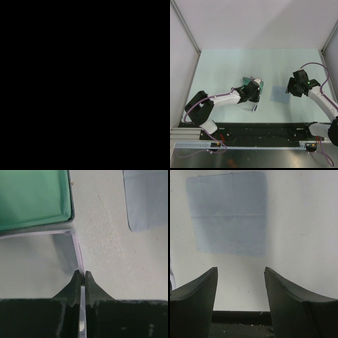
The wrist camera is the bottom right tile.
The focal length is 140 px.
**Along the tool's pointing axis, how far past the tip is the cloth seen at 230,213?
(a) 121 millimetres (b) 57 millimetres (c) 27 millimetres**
(a)

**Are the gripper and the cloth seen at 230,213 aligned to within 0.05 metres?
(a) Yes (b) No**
(a)

